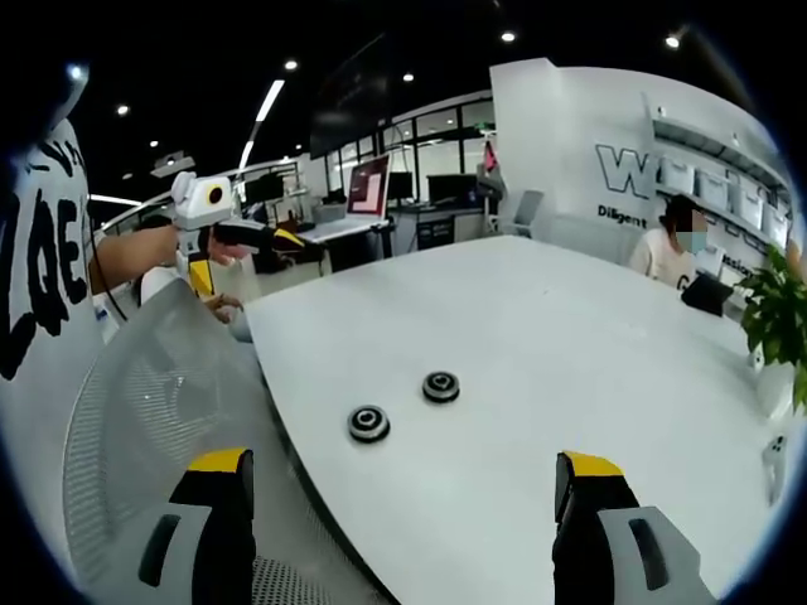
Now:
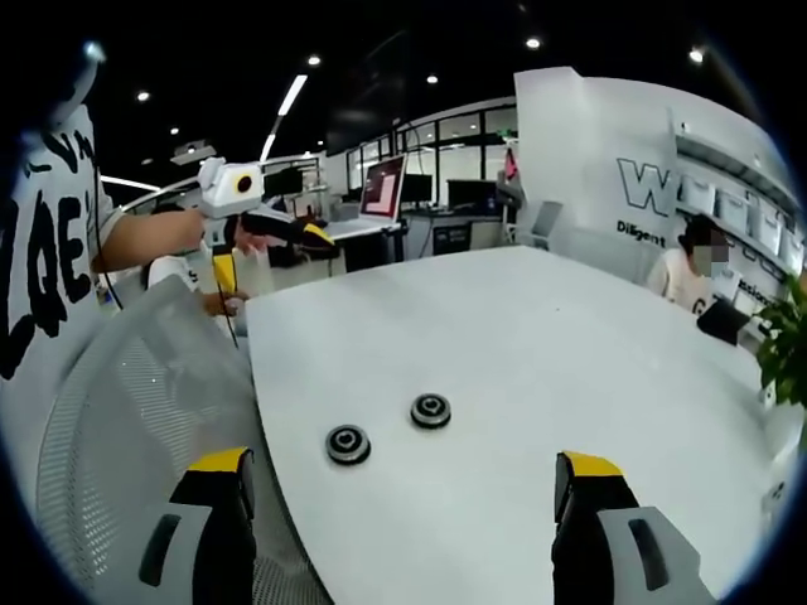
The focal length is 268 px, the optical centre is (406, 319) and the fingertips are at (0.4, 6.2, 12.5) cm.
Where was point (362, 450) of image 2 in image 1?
[382, 427]
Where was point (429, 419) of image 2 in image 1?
[440, 393]
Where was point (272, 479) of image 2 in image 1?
[293, 466]
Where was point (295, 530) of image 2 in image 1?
[328, 512]
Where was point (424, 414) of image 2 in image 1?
[435, 389]
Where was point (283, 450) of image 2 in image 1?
[304, 434]
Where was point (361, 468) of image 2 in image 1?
[382, 445]
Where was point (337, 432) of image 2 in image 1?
[358, 412]
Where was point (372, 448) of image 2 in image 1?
[391, 425]
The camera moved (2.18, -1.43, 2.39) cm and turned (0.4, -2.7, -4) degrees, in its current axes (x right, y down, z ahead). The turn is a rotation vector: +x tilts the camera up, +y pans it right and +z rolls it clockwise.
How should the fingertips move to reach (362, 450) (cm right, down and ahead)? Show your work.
Same point in image 1: (382, 427)
Lens distortion: too large to triangulate
Depth by eye ≈ 22.3 cm
Right of the camera ≈ -4.0 cm
Down from the camera ≈ 11.9 cm
Offset = (right, down, depth) - fingertips = (-4.0, 11.9, 22.3) - (0.4, 6.2, 12.5) = (-4.4, 5.7, 9.8) cm
If I closed now, would that point be between the fingertips? no
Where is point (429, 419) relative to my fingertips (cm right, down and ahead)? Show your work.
Same point in image 1: (440, 393)
Lens distortion: too large to triangulate
Depth by eye ≈ 26.1 cm
Right of the camera ≈ 2.4 cm
Down from the camera ≈ 10.2 cm
Offset = (right, down, depth) - fingertips = (2.4, 10.2, 26.1) - (0.4, 6.2, 12.5) = (2.0, 4.0, 13.6) cm
If I closed now, would that point be between the fingertips? no
